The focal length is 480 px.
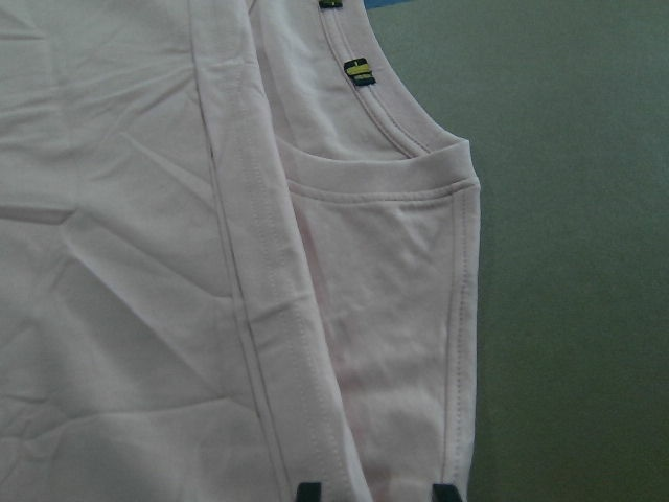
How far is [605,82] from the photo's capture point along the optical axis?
0.777 feet

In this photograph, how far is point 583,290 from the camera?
19.5cm

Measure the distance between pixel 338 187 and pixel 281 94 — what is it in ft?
0.19

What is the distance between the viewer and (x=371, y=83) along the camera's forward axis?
9.35 inches

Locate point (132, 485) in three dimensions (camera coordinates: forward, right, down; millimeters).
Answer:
(169, -72, 83)

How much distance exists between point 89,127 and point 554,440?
9.49 inches

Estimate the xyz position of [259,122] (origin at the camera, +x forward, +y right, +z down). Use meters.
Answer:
(0.224, -0.035, -0.059)

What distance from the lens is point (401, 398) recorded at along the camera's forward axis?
0.18 meters

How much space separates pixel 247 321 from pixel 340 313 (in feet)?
0.12

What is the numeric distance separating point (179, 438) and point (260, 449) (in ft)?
0.10

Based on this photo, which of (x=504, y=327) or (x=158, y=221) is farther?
(x=158, y=221)

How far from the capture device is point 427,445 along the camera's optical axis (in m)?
0.17

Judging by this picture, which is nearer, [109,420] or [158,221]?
[109,420]

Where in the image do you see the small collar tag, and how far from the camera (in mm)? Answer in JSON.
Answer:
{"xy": [358, 71], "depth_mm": 240}

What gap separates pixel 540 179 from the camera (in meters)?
0.22

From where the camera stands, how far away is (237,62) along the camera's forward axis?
23.7 centimetres

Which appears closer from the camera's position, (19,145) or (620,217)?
(620,217)

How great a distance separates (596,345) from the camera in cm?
18.6

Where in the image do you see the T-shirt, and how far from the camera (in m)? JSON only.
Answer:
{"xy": [387, 315], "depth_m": 0.192}
